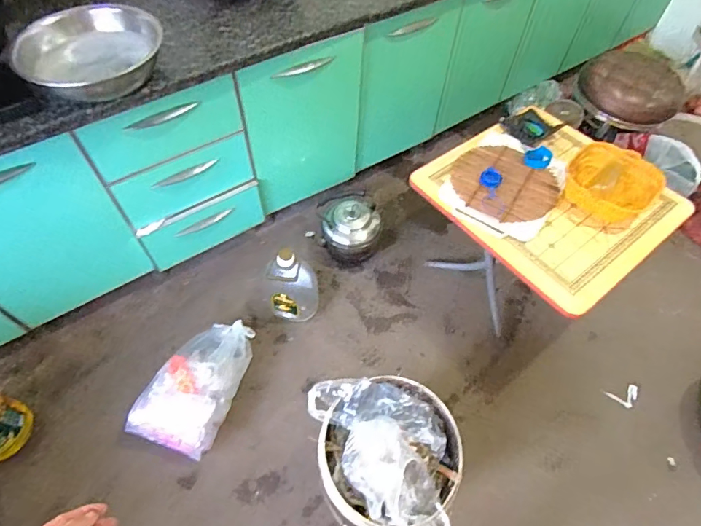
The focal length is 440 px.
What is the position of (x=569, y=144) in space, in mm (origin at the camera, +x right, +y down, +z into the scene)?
(703, -380, 1411)

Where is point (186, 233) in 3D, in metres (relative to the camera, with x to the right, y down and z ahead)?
(-0.545, -0.098, 1.465)

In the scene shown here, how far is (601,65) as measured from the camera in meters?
1.495

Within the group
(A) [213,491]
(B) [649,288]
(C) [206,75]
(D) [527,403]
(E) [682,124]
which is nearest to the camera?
(C) [206,75]

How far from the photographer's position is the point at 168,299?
1528mm

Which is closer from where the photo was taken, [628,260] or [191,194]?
[628,260]

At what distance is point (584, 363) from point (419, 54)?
3.894 ft

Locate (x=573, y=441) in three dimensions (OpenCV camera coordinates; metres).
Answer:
(0.675, 0.541, 1.328)

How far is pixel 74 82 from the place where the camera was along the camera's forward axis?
3.127 ft

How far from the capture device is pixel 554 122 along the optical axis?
1.417m

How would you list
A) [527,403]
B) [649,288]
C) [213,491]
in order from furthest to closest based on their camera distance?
[649,288] > [527,403] > [213,491]

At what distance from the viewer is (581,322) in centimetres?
149.6

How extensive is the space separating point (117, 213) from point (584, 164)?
54.47 inches

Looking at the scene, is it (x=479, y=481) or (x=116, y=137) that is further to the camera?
(x=479, y=481)

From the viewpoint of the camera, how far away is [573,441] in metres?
1.330

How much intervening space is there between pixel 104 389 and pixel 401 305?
1.026 m

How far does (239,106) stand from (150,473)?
105.3cm

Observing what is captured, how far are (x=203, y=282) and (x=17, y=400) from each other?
653 mm

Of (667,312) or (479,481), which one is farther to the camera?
(667,312)

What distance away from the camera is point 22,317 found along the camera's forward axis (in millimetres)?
1373

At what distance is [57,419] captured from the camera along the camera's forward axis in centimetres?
137.9

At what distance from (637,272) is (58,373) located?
6.739 ft

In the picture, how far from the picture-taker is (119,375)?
145.0 centimetres
